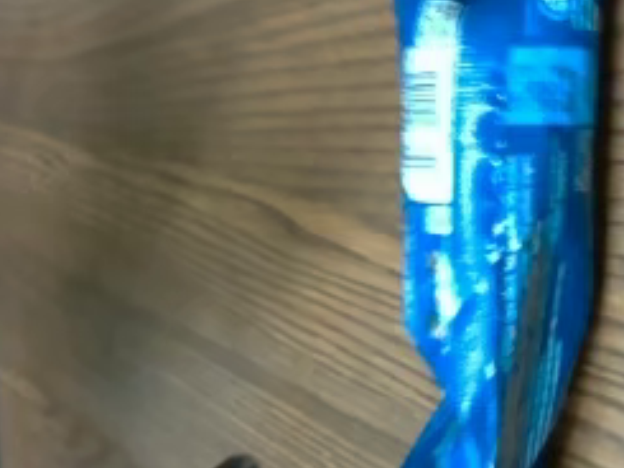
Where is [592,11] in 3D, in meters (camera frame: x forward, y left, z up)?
(0.181, -0.064, 0.051)

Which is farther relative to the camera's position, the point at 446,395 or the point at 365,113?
the point at 365,113

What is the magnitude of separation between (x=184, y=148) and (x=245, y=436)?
0.400 feet

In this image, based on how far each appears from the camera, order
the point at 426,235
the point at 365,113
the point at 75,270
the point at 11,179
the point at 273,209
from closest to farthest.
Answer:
the point at 426,235 → the point at 365,113 → the point at 273,209 → the point at 75,270 → the point at 11,179

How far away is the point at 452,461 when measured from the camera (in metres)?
0.215

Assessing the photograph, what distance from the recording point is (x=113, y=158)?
0.413 metres

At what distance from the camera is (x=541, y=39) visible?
180 mm

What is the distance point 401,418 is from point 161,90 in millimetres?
178

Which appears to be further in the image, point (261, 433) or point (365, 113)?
point (261, 433)

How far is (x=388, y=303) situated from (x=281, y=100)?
0.084 meters

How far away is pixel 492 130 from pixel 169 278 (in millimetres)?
229

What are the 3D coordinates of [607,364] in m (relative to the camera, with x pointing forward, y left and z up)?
(0.204, -0.076, -0.034)

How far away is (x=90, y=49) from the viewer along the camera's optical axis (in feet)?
1.358

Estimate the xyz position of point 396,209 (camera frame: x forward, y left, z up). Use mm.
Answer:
(259, -27, 8)

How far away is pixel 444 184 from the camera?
0.197m

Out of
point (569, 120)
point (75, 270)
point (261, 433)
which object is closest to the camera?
point (569, 120)

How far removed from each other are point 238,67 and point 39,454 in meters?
0.353

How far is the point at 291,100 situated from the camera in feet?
0.962

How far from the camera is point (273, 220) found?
31.3 cm

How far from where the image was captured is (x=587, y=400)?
0.692 ft

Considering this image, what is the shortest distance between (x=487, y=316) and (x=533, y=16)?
72mm

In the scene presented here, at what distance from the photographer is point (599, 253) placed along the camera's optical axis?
0.201 metres

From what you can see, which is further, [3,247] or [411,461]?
[3,247]
